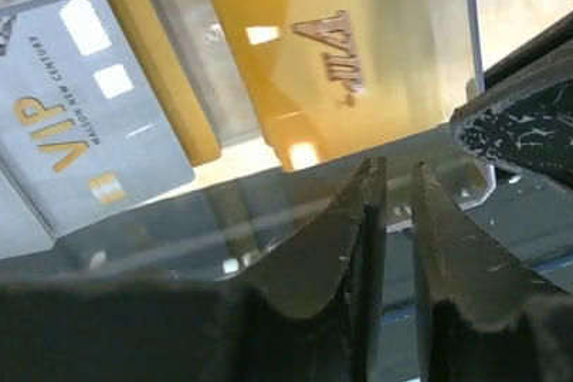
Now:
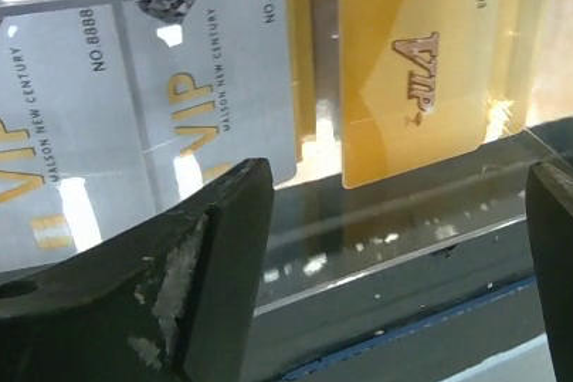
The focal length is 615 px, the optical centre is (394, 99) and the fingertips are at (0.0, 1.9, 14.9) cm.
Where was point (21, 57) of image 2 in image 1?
out of view
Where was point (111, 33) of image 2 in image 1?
out of view
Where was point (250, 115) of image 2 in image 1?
[118, 128]
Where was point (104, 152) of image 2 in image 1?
out of view
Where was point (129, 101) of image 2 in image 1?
out of view
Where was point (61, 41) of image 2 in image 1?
out of view
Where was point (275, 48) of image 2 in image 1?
[122, 63]
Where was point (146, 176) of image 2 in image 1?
[16, 191]
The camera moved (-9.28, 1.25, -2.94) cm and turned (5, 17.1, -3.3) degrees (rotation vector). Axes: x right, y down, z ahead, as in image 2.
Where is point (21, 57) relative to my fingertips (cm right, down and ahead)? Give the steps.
Match in image 1: out of view, so can't triangulate
Estimated depth ≈ 13.7 cm
Right of the camera = (x - centre x) * depth / focal length = (21 - 394) * 13.7 / 615 = -8.3 cm
Down from the camera = (y - centre y) * depth / focal length = (57 - 99) * 13.7 / 615 = -0.9 cm
From the fingertips = (right, down, depth) - fingertips = (-8.3, -0.9, 13.7) - (0.0, 1.9, 14.9) = (-8.3, -2.8, -1.2) cm
Between the fingers? no
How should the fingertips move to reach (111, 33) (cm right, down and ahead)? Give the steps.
Match in image 1: out of view, so can't triangulate
Estimated depth ≈ 14.2 cm
Right of the camera = (x - centre x) * depth / focal length = (111 - 394) * 14.2 / 615 = -6.5 cm
Down from the camera = (y - centre y) * depth / focal length = (33 - 99) * 14.2 / 615 = -1.5 cm
From the fingertips = (right, down, depth) - fingertips = (-6.5, -1.5, 14.2) - (0.0, 1.9, 14.9) = (-6.5, -3.4, -0.7) cm
Between the fingers? no
